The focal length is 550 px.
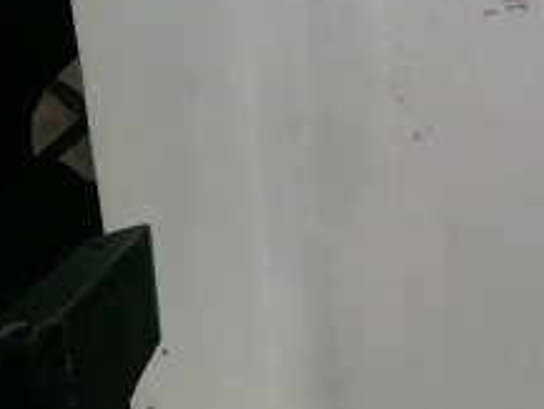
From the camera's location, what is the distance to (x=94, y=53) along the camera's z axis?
20.7 centimetres

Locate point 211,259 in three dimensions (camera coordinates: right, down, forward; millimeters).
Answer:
(-22, 21, 204)

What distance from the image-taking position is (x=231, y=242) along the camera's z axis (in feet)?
0.67

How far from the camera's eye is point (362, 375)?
20.0 cm

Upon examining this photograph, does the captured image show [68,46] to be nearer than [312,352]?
No

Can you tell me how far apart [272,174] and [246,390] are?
0.08 m

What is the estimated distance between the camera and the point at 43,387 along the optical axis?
0.07 m

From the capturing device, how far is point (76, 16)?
20.8 cm

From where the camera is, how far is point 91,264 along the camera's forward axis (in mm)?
85

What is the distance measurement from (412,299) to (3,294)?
0.26 metres

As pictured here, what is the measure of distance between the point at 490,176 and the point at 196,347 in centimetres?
12.6

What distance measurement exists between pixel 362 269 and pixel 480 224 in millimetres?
47

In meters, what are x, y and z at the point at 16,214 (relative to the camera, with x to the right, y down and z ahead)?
(-0.161, 0.007, 0.357)

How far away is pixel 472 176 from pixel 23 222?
0.28 metres

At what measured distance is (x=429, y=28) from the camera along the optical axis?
0.20 meters

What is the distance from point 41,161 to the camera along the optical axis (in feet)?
1.29

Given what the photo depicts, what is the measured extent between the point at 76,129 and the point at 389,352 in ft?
1.96

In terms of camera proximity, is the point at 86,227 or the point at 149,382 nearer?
the point at 149,382

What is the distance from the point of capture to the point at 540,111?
19.4cm

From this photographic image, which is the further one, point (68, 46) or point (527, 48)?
point (68, 46)

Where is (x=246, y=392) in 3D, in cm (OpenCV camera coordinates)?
(-0.9, 7.1, 20.3)
